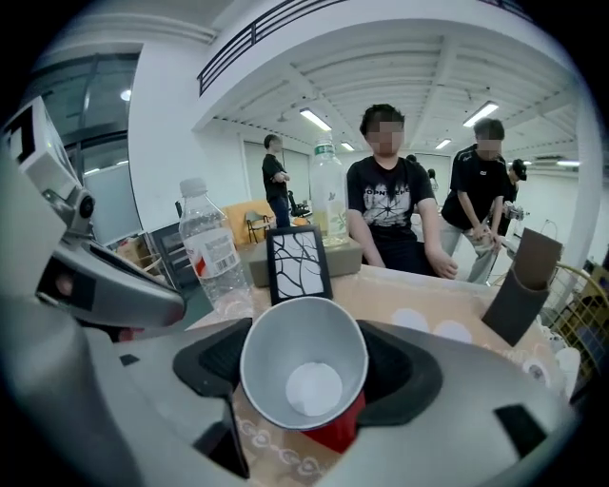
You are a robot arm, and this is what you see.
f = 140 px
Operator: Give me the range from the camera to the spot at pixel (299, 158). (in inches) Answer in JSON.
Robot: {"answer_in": 165.0}
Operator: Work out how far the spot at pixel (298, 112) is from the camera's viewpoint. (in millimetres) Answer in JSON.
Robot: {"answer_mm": 2339}
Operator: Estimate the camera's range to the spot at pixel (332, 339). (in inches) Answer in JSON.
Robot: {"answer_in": 4.0}
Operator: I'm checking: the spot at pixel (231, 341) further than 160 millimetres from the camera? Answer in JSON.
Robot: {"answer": false}
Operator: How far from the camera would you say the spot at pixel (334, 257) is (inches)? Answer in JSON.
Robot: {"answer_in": 11.5}
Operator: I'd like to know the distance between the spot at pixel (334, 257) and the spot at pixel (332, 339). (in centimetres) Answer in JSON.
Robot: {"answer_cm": 20.1}
